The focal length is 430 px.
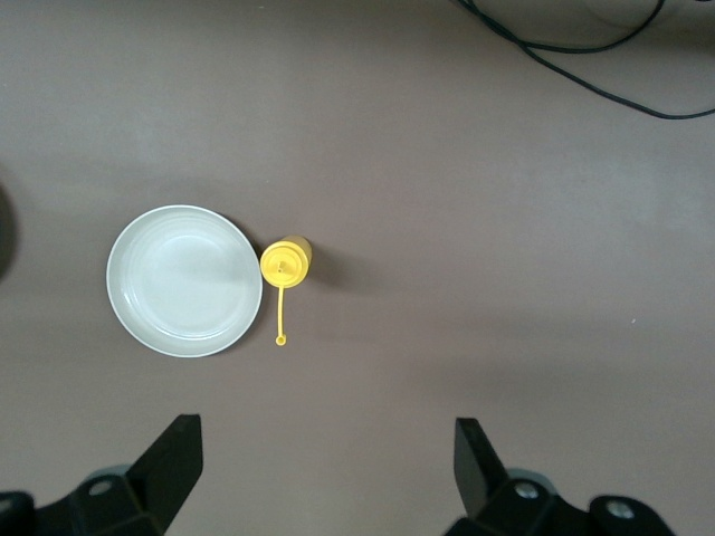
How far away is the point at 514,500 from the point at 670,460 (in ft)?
2.29

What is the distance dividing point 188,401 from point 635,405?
2.064 feet

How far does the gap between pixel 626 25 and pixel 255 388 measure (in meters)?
0.68

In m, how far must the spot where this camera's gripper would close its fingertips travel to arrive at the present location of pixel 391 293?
0.42

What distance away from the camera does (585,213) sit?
0.57 m

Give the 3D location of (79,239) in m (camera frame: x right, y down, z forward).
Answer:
(-0.372, -0.041, 0.567)

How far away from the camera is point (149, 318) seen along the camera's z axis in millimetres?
571

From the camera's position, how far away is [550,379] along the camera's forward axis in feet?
1.97

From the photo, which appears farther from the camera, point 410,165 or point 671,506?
point 671,506

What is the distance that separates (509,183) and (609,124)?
14.9 centimetres

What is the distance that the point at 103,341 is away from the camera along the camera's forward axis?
58.5 cm

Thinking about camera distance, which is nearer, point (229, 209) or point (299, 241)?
point (299, 241)

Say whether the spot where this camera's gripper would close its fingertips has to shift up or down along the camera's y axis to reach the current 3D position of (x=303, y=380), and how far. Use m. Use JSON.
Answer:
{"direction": "down", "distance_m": 0.092}

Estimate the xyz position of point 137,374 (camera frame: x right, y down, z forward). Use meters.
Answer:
(-0.307, 0.144, 0.592)

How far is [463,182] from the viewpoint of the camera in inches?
22.17

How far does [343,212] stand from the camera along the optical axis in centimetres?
56.6

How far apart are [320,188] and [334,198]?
0.02 metres

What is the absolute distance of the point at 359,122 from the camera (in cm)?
55.2

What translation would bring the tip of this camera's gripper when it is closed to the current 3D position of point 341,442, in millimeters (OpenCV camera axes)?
(-17, 184, 445)

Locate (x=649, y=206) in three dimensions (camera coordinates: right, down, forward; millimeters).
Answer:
(385, -86, 571)

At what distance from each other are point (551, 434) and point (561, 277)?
0.745 feet

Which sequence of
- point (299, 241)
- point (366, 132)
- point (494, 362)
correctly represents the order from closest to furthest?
point (299, 241)
point (366, 132)
point (494, 362)

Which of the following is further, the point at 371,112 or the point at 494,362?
the point at 494,362

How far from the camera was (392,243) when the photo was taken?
572mm

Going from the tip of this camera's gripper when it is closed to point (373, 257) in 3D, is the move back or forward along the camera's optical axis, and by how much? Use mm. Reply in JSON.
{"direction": "forward", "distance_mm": 410}

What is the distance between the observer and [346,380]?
0.60 meters

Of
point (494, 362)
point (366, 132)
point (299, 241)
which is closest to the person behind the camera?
point (299, 241)
